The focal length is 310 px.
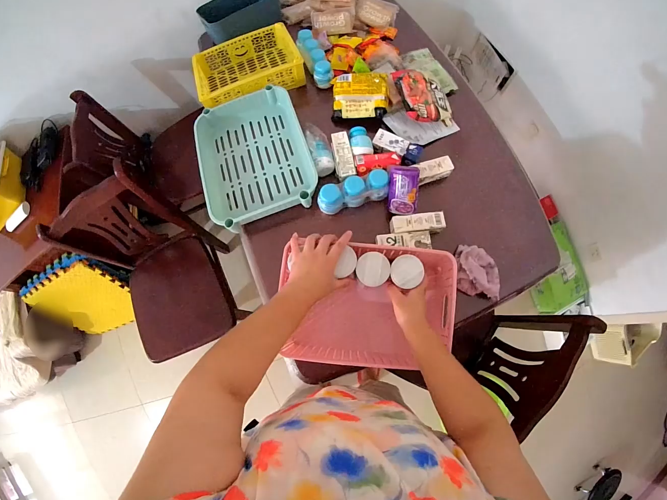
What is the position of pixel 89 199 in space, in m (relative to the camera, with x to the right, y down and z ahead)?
(-0.676, -0.143, 0.653)

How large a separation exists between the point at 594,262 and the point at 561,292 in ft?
0.723

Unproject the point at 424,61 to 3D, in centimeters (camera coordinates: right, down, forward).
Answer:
(27.3, -58.5, 80.4)

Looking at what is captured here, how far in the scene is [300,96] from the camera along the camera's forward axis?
862mm

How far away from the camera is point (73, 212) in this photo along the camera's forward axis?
64.6cm

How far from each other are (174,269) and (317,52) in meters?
0.864

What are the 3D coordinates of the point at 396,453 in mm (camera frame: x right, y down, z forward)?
(62, 208, 263)

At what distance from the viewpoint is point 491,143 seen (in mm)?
773

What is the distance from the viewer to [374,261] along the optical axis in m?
0.591

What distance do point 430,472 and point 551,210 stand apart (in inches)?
58.01

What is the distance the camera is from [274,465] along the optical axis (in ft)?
0.766

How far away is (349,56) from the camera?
767mm

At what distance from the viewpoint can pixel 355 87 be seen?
72.6cm

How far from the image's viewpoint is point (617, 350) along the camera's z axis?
1031 millimetres

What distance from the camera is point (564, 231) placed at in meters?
1.199

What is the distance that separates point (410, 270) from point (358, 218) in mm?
232

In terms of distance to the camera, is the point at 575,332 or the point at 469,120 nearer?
the point at 575,332

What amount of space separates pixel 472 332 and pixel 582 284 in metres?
0.749

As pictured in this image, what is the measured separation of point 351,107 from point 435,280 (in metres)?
0.483
